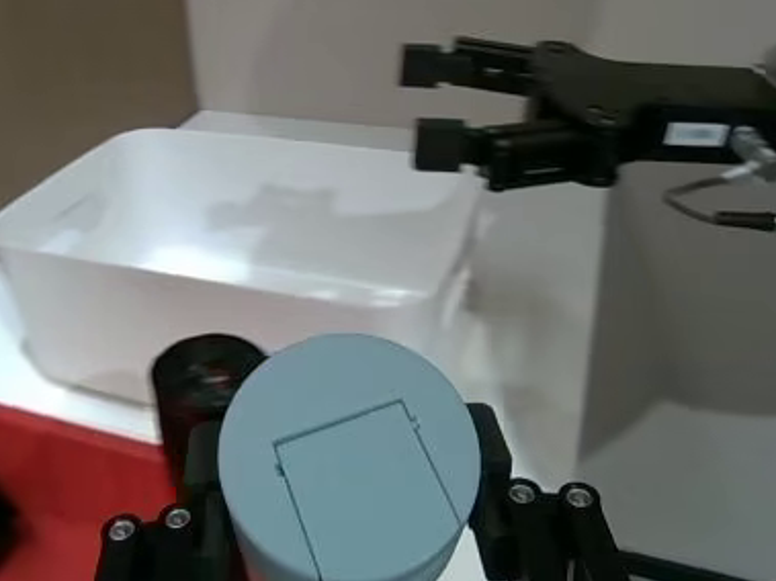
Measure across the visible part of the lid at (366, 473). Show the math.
Physical size ≈ 5.1 cm
Endpoints: (218, 473), (480, 473)
Apparent size = 480 - 218 = 262 px
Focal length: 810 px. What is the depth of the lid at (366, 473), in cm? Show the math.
Distance = focal length * physical size / apparent size = 810 * 5.1 / 262 = 15.8 cm
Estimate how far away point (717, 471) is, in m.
1.03
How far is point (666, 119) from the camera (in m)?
0.30
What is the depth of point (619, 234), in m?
0.94
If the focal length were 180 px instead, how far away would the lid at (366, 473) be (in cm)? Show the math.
Distance = focal length * physical size / apparent size = 180 * 5.1 / 262 = 3.5 cm
